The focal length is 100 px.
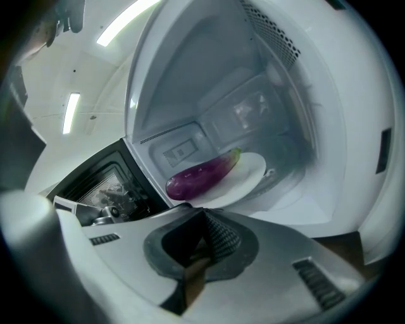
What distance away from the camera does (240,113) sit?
10.83 inches

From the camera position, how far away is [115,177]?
18.2 centimetres

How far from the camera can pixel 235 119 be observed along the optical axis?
294 millimetres

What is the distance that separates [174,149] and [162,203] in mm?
165

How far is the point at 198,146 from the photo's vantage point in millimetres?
371

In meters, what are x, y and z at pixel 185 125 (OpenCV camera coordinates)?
(-0.061, -0.118, 0.318)

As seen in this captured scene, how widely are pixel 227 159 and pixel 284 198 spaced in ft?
0.347

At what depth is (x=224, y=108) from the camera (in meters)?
0.291

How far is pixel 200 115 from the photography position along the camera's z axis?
0.336 meters

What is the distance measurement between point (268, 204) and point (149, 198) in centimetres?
24.8

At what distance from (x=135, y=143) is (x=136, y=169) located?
0.064 meters

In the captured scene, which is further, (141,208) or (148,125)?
(141,208)

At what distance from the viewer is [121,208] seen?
179 mm

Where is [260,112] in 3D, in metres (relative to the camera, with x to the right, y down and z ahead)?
(0.167, -0.139, 0.237)

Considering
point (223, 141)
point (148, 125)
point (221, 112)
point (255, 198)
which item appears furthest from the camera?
point (223, 141)

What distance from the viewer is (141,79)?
0.234 feet

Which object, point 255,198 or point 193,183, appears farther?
point 193,183
